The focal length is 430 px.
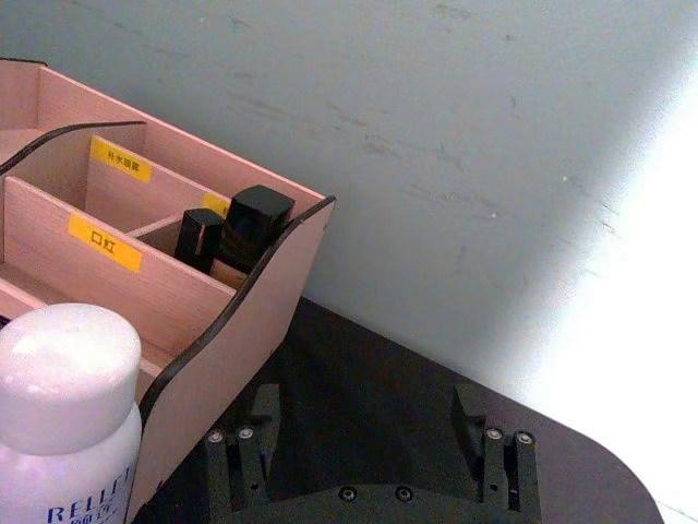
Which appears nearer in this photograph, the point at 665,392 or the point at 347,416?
the point at 347,416

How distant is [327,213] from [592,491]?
0.318m

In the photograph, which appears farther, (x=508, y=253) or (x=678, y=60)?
(x=508, y=253)

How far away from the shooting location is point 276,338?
1.145 ft

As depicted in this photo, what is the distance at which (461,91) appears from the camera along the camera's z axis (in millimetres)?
355

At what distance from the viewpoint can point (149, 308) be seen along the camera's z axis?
24.8 cm

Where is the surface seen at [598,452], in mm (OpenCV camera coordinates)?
(237, 179, 400)

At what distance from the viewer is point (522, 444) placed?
0.429 feet

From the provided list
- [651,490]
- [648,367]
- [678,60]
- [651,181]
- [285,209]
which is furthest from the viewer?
[651,490]

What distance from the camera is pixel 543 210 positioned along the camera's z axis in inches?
14.59

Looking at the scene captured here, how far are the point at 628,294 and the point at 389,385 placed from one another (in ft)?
0.740

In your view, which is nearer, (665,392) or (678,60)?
(678,60)

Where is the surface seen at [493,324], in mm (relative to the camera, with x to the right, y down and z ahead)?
(144, 61, 419)

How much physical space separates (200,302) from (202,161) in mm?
145

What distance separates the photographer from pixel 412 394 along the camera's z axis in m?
0.375

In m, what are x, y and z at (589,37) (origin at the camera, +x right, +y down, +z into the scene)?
(0.182, -0.168, 0.318)

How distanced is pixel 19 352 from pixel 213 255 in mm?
158

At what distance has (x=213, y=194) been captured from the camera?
281 mm

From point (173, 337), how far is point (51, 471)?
14.0cm

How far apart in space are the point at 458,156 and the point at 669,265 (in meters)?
0.199

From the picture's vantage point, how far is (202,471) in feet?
0.820

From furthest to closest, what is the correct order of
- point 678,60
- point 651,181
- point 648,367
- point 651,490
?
point 651,490, point 648,367, point 651,181, point 678,60

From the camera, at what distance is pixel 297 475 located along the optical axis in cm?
27.0
